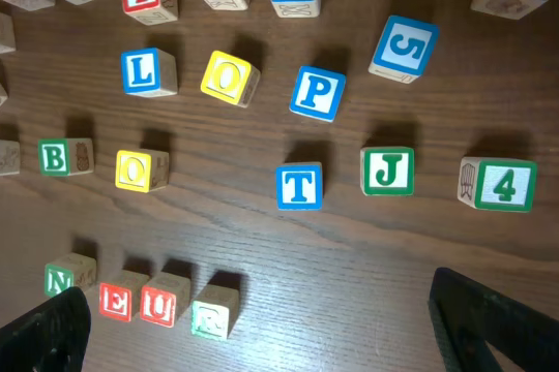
To reach the yellow block at (x=133, y=161) in this image, which way should the small wooden cube at (x=70, y=272) go vertically?
Options: up | down
up
Seen in the photo, is the yellow cube at (x=232, y=78) positioned left or right of the red-lettered cube at (x=121, y=289)?
Options: left | right
right
If the red-lettered cube at (x=121, y=289) had to go to where the small wooden cube at (x=70, y=272) is, what would the move be in the camera's left/right, up/down and forward/back directions?
Options: right: 0.049 m, then up: 0.011 m, then forward: 0.012 m | left: 0.049 m, then up: 0.011 m, then forward: 0.012 m
left: 0.049 m, then up: 0.011 m, then forward: 0.012 m
For moving the yellow cube at (x=232, y=78) to the yellow block at (x=133, y=161), state the direction in the image: up or down.
Options: down | up
down
To line up with the yellow block at (x=133, y=161), should the gripper head left or head right?
Options: left | right
left
Advancing 0.4 m: do the gripper fingertips stop short of the yellow block at (x=133, y=161)?
Options: No | Yes
No
